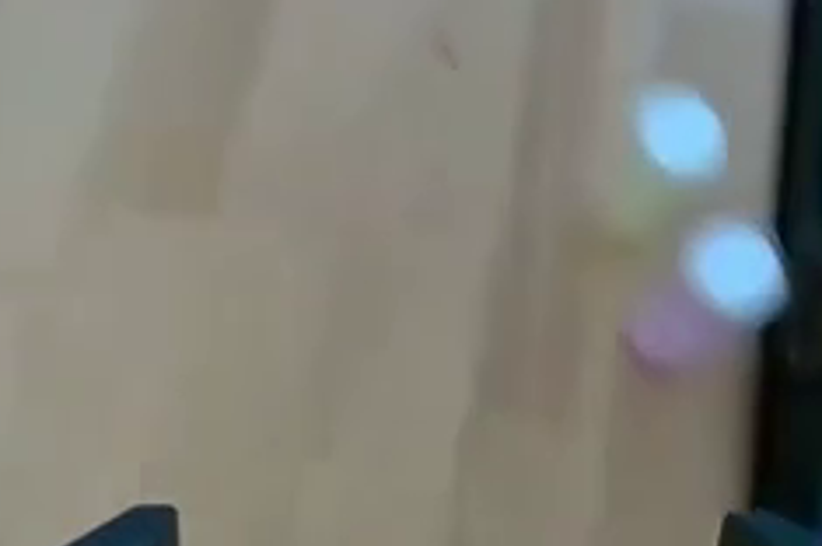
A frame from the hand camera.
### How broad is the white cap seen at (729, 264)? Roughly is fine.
About 3 centimetres across.

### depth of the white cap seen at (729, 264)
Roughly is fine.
Estimated at 33 centimetres.

